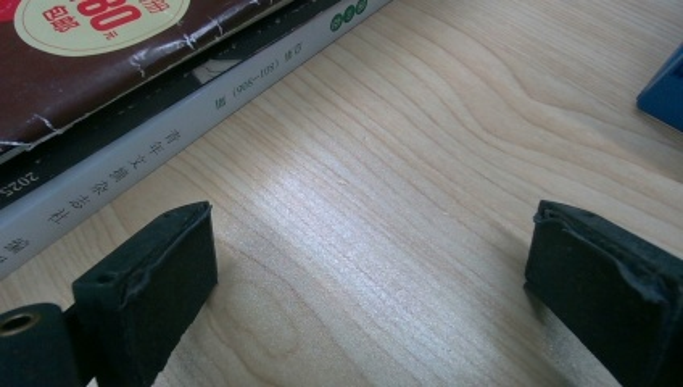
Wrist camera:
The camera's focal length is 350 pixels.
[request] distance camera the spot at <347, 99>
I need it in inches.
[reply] I'd say 5.1 in.
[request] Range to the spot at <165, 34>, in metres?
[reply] The spot at <165, 34> sits about 0.091 m away.
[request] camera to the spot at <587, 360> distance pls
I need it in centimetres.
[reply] Estimated at 8.7 cm.
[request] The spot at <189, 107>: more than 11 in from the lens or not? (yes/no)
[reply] no
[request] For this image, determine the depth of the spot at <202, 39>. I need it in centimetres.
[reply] Close to 9.4 cm.
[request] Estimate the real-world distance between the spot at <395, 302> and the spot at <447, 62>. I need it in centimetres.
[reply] roughly 9.6 cm
